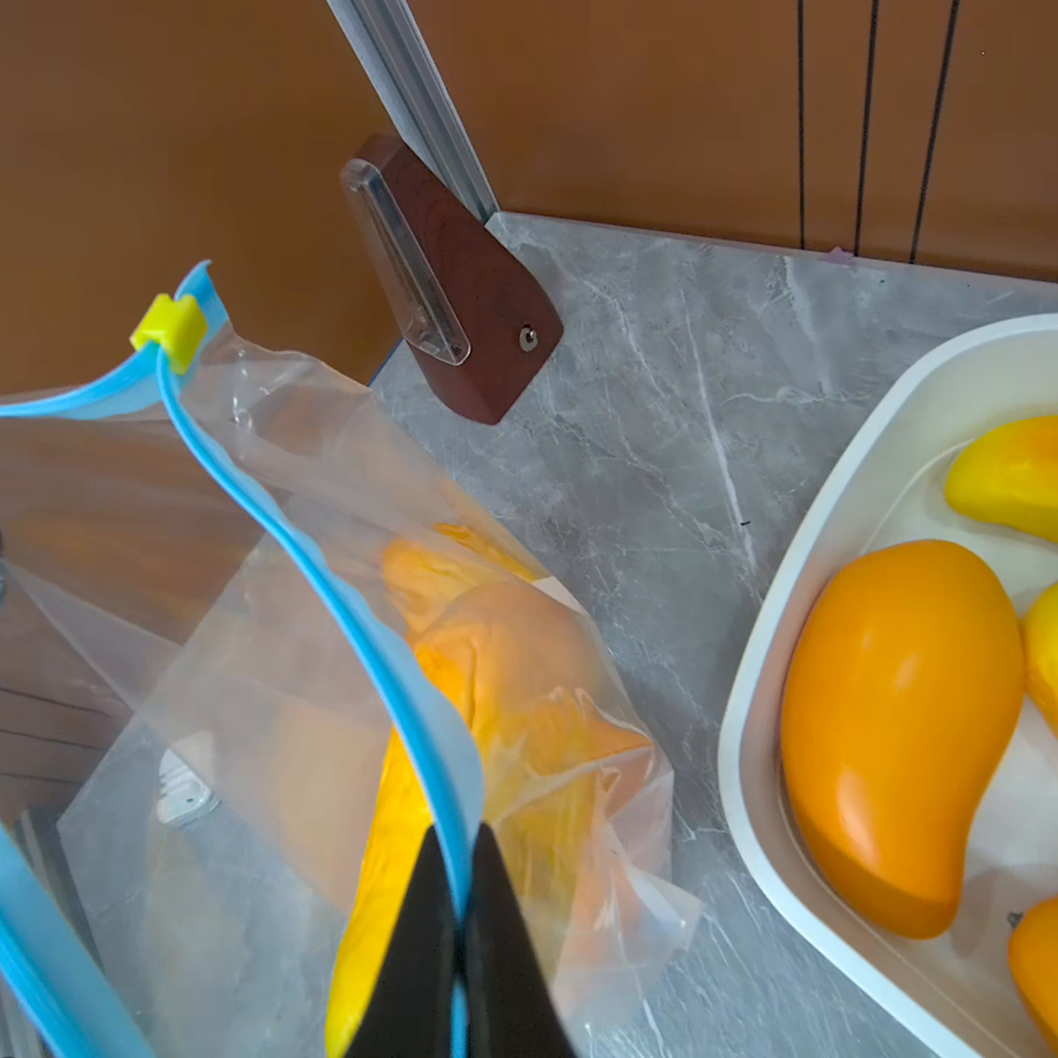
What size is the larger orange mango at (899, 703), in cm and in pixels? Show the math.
Physical size ≈ 14.6 cm
Opposite edges: (839, 892), (952, 543)
Apparent size = sqrt((952 - 839)^2 + (892 - 543)^2) = 367 px
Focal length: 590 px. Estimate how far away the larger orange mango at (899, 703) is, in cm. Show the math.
Distance from the camera = focal length * physical size / apparent size = 590 * 14.6 / 367 = 23.5 cm
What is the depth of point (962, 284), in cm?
36.9
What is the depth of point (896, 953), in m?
0.249
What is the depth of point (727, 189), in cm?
45.8
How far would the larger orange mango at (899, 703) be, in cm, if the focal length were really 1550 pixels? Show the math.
Distance from the camera = focal length * physical size / apparent size = 1550 * 14.6 / 367 = 61.7 cm
